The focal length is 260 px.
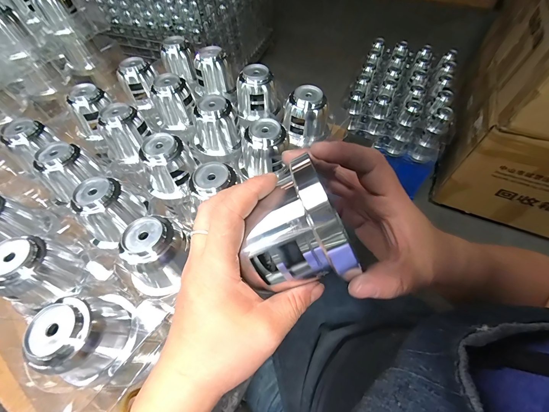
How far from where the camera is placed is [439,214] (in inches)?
57.81

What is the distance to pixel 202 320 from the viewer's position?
14.1 cm

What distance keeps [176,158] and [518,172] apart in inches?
50.99

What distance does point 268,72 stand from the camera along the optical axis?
0.461m

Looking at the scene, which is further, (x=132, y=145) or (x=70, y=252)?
(x=132, y=145)

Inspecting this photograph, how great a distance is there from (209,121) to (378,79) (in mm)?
1193

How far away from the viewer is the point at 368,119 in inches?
45.19

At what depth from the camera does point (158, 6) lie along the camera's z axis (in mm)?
1917

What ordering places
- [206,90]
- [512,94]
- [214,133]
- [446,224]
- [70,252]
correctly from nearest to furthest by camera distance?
[70,252] < [214,133] < [206,90] < [512,94] < [446,224]

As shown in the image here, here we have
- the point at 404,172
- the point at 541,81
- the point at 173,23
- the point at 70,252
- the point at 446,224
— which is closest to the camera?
the point at 70,252

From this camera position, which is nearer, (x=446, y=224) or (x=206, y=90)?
(x=206, y=90)

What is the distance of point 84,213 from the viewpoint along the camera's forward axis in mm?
317

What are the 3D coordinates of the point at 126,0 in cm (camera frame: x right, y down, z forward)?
(-114.7, -159.4, 201.2)

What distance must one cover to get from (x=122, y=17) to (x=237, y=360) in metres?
2.384

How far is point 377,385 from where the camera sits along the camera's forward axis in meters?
0.209

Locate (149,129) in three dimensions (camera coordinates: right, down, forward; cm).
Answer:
(-21.3, -13.1, 44.3)

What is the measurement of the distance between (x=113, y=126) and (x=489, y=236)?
69.03 inches

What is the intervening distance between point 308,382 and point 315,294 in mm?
334

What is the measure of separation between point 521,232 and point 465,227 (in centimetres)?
23.4

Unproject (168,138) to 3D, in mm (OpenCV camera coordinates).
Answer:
(-151, -95, 368)

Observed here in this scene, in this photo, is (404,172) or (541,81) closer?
(541,81)

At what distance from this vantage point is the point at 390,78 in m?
1.203

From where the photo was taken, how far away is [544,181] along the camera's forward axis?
1016 mm
